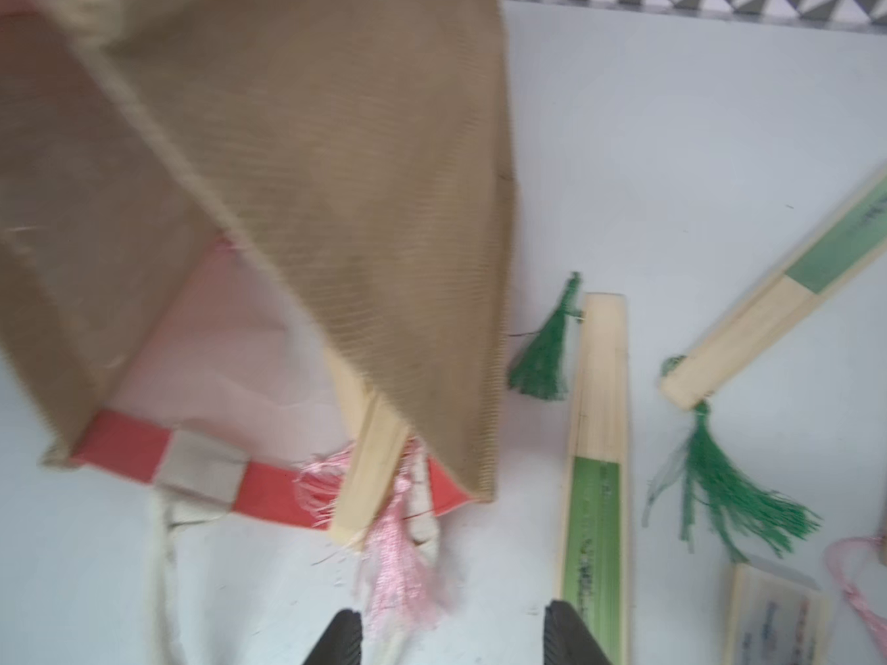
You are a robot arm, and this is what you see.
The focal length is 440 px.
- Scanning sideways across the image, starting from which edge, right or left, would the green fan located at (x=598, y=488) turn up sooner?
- right
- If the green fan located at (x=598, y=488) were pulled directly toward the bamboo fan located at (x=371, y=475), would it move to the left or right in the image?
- left
